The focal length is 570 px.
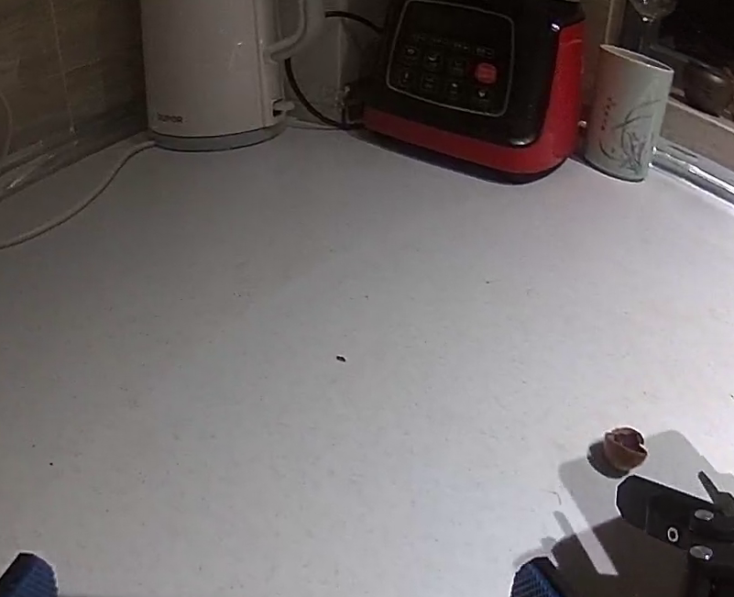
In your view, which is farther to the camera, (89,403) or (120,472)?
(89,403)

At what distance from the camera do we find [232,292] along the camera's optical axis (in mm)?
343

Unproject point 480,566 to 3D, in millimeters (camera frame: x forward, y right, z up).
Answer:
(208, 49, -105)

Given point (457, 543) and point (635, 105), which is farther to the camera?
point (635, 105)

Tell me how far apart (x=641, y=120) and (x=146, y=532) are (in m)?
0.59

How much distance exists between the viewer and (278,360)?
0.30 m

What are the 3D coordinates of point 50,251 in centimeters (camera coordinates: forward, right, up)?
(37.9, -23.4, 4.4)

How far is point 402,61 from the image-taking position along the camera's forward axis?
0.52 meters

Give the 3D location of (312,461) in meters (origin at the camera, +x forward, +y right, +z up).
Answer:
(0.244, -0.024, -0.072)

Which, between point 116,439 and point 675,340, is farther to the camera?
point 675,340

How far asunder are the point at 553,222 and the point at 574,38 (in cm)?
20.6

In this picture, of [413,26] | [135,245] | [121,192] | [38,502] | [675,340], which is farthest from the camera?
[413,26]

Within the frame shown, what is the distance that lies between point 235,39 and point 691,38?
2.092 feet

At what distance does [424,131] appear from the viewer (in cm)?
52.9

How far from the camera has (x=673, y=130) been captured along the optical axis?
2.001 ft

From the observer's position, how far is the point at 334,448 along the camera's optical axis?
25.1 centimetres

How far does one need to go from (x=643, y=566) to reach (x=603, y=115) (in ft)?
1.60

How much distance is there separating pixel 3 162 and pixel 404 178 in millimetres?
384

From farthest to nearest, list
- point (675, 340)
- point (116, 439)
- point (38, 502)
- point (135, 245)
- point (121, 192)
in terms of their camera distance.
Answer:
point (121, 192) > point (135, 245) > point (675, 340) > point (116, 439) > point (38, 502)

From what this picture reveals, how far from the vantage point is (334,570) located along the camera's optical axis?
0.658 ft

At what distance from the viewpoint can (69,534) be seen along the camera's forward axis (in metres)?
0.20

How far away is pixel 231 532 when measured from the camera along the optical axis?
0.21 metres

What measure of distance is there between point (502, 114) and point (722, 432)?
324mm
